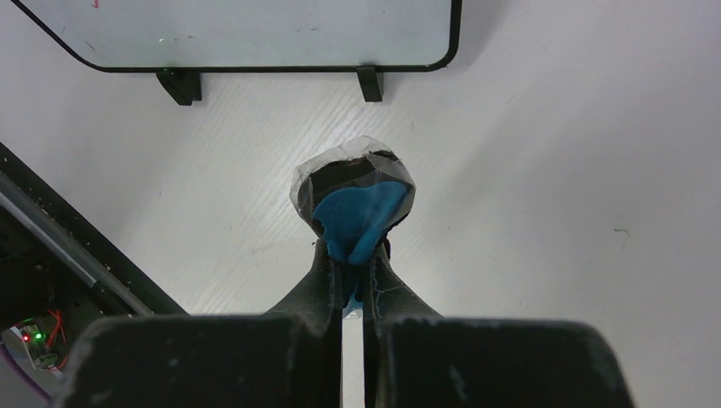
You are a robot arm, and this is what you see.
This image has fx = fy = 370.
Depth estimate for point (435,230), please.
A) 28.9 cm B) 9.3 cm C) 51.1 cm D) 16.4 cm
A) 28.9 cm
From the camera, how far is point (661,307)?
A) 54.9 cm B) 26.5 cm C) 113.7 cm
B) 26.5 cm
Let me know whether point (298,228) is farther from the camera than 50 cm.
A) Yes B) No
B) No
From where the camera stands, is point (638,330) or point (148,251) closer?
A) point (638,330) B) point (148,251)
A) point (638,330)
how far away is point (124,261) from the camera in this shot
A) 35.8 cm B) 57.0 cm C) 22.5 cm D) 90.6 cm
A) 35.8 cm
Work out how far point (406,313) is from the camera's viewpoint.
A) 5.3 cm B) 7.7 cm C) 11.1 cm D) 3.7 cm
B) 7.7 cm
